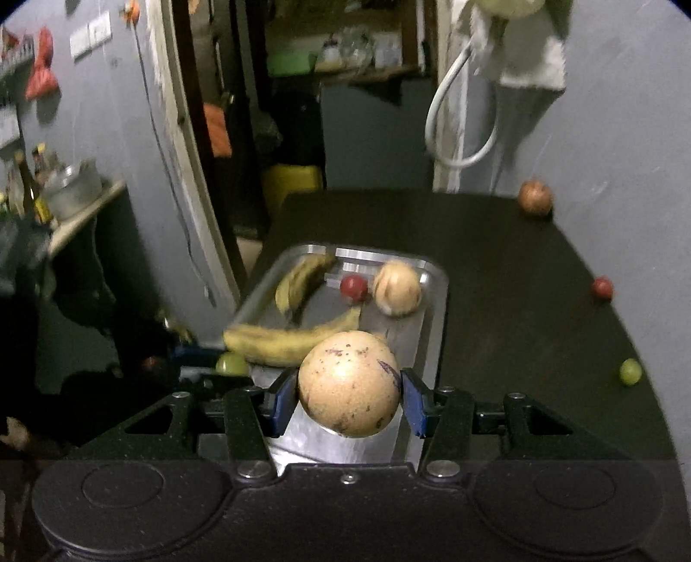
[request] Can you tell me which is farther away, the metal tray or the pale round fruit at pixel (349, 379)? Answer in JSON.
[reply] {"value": "metal tray"}
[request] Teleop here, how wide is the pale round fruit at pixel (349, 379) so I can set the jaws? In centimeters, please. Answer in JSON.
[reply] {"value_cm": 4.3}
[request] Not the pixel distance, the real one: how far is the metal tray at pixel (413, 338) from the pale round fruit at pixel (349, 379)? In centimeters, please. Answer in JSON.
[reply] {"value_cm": 20.1}
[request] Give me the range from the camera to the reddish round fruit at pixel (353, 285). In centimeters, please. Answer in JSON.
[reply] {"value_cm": 33.6}
